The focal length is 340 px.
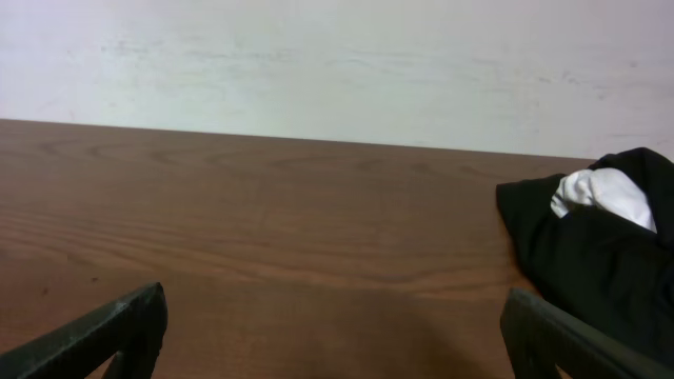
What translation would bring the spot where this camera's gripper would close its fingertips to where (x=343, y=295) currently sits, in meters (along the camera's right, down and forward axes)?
(0.009, 0.064, 0.219)

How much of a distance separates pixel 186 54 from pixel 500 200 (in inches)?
21.22

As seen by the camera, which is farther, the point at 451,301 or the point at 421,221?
the point at 421,221

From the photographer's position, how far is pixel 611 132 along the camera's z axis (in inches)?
22.05

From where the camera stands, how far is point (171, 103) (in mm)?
613

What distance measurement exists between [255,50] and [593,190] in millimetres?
503

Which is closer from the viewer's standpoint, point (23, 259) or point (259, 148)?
point (23, 259)

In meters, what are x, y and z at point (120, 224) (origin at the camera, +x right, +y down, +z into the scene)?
(-0.245, 0.042, 0.390)

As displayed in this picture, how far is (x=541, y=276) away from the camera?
0.324 m

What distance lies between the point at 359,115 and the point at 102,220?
1.324 ft

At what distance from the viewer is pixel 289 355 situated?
261 millimetres

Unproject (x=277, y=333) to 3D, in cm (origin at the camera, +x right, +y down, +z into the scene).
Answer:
(-4.6, 11.8, 27.7)

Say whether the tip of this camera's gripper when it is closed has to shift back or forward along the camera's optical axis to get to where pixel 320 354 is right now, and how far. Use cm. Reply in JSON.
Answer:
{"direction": "forward", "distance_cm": 16.8}

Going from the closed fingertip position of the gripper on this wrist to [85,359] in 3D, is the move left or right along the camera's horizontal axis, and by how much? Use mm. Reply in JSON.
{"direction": "left", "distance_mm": 48}

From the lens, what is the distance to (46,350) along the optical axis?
59 millimetres

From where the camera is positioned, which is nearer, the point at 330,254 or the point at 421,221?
the point at 330,254

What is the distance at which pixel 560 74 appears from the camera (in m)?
0.526

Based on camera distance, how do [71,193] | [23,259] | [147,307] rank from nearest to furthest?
[147,307] → [23,259] → [71,193]

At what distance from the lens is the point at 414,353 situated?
0.266 metres

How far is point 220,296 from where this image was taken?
1.010 ft

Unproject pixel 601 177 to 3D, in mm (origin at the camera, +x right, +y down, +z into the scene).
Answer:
(293, -12, 370)

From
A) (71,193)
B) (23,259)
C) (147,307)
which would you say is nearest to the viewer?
(147,307)

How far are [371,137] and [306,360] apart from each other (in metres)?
0.421

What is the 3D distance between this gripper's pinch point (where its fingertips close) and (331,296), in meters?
0.227

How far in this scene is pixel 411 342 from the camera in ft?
0.898

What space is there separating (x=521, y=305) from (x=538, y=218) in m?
0.362

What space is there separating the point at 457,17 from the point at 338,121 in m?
0.242
